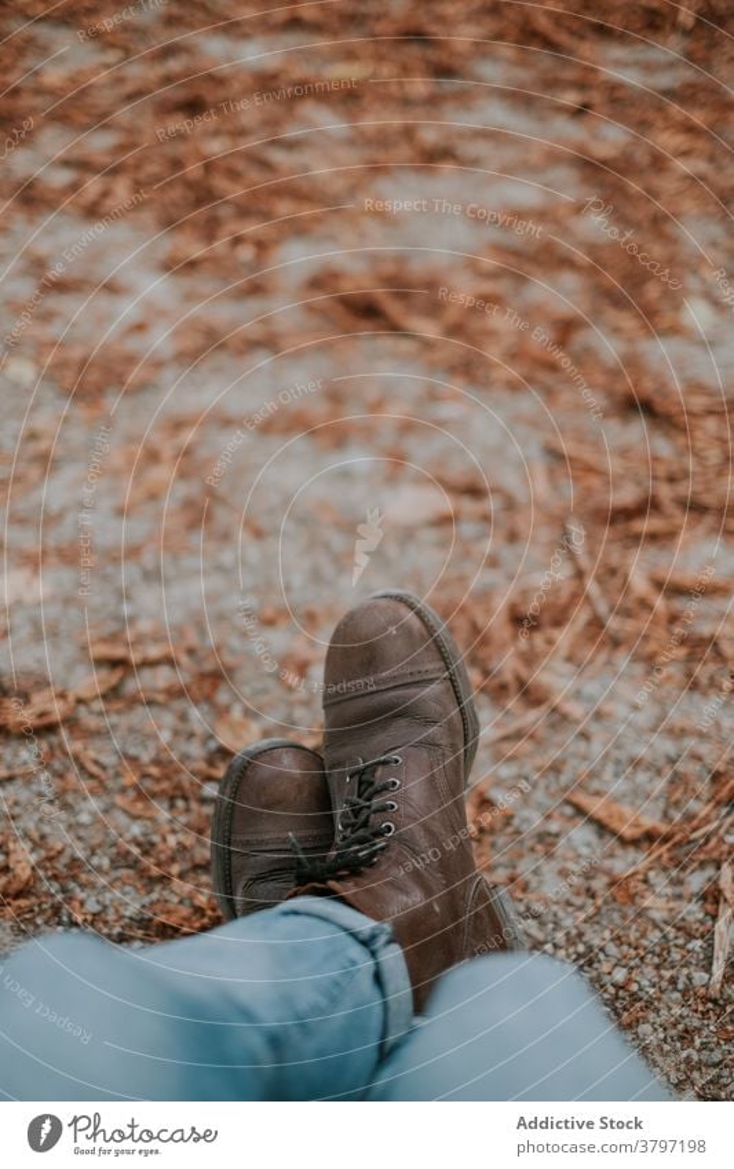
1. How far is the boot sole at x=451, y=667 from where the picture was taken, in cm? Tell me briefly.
108.0 centimetres.
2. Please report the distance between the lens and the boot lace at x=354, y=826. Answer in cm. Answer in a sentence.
The camera is 104.0 centimetres from the boot lace at x=354, y=826.
